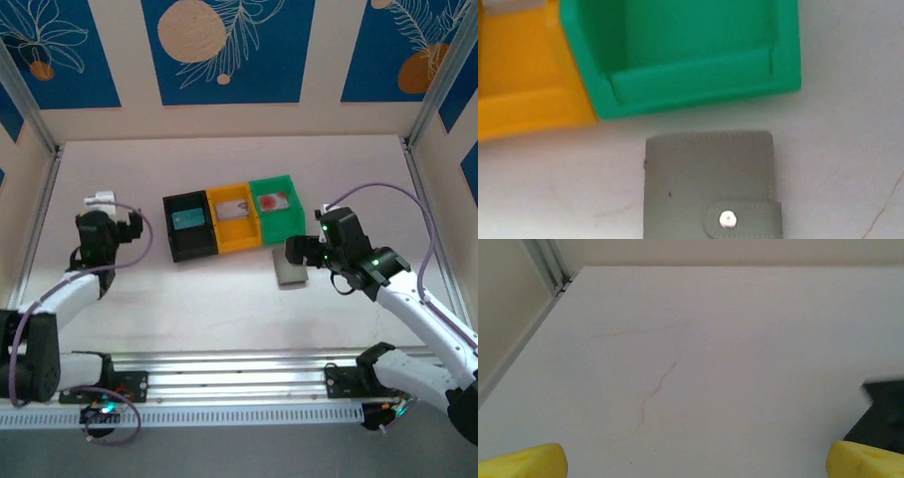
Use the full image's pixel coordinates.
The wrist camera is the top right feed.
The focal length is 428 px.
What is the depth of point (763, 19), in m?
0.275
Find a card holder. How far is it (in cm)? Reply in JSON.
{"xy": [711, 227], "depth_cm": 23.5}
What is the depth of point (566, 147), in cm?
29.6
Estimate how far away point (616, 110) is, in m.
0.254
